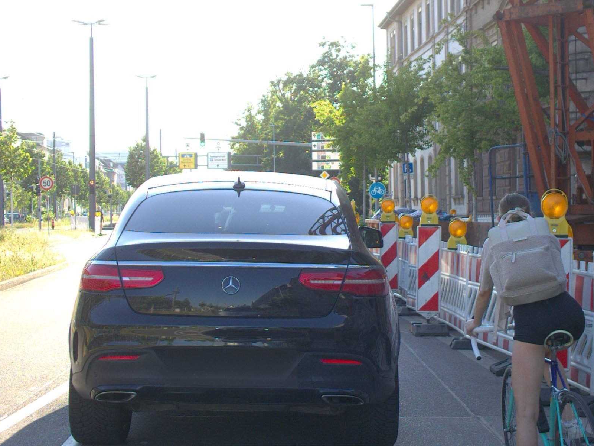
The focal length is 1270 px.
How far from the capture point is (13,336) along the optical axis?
14.5m

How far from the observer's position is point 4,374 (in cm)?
1125

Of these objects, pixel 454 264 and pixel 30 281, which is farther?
pixel 30 281

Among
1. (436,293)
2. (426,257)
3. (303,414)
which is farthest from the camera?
(426,257)

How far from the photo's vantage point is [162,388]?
22.9 feet

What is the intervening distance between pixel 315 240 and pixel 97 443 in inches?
74.6

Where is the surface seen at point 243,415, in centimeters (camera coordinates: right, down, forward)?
(-31, 110, 736)

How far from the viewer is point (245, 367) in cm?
708

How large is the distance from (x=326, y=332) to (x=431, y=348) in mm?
6993

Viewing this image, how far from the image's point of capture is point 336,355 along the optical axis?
710 centimetres

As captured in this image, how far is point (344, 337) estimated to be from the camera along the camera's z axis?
23.1 feet

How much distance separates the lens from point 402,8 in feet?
221

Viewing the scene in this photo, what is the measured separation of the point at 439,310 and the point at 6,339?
5.10 metres

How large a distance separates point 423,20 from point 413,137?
948 inches

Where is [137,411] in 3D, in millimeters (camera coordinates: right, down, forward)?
(-989, 1165, 7917)

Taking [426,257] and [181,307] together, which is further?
[426,257]

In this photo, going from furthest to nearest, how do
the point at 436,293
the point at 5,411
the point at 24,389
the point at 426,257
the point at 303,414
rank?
the point at 426,257 → the point at 436,293 → the point at 24,389 → the point at 5,411 → the point at 303,414

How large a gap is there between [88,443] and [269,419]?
1129 millimetres

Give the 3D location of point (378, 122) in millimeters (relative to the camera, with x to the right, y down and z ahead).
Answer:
(2799, -3462, 43960)

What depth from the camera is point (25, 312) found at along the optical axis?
58.3ft

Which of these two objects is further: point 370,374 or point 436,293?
point 436,293

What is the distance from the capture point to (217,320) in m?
7.01

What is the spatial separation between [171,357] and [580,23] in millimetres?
10260
